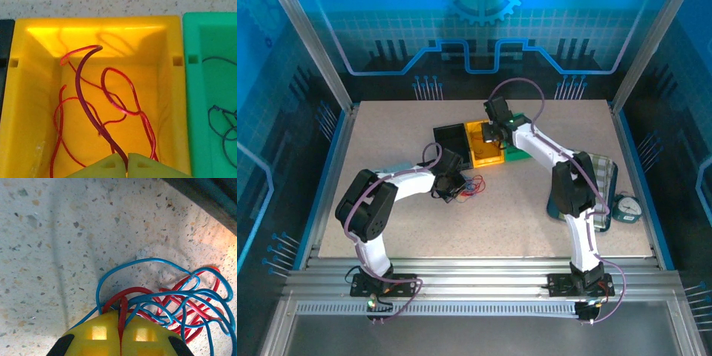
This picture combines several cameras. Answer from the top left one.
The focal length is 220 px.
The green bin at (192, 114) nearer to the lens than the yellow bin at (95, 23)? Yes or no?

Yes

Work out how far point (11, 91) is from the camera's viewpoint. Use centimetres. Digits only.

14.7

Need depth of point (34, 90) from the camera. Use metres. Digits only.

0.169

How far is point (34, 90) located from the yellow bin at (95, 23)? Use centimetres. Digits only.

6.9

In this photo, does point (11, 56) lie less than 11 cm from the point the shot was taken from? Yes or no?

No

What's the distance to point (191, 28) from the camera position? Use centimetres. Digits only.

14.6

